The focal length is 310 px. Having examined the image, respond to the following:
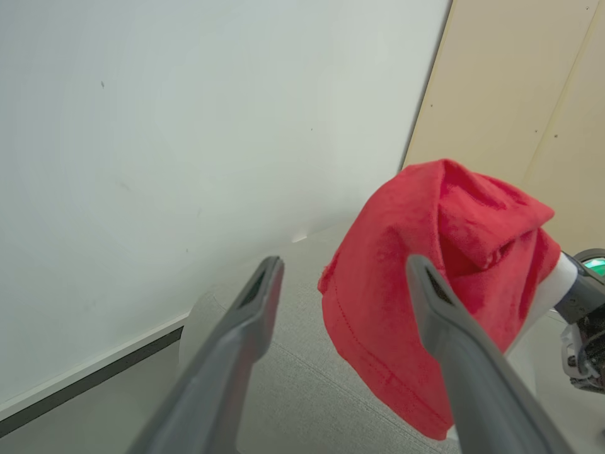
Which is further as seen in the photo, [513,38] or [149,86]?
[513,38]

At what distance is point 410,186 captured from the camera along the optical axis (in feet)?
0.511

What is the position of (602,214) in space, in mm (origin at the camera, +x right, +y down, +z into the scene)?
(1217, -57, 1089)

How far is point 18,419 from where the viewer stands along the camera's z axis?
0.567 meters

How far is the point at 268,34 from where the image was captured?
27.38 inches

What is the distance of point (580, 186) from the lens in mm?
1116

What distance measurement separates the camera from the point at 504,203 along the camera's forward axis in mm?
150

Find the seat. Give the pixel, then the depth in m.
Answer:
[287, 385], 0.416 m

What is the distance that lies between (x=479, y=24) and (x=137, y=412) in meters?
1.719

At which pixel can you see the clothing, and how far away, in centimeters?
(476, 215), 14.2 centimeters

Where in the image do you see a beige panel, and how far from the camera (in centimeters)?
(570, 94), 107.5 centimeters

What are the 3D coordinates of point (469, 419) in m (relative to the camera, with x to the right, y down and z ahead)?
(0.036, 0.041, 0.059)

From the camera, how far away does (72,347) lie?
0.613 metres

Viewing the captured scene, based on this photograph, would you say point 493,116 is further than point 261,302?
Yes

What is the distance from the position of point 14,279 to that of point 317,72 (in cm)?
79.3

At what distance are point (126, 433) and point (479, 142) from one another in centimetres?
155.2

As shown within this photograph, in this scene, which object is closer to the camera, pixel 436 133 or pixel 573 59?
pixel 573 59

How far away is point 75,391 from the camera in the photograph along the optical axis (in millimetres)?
643

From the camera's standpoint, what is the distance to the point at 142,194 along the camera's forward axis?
2.018ft

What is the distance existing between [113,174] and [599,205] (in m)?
1.615
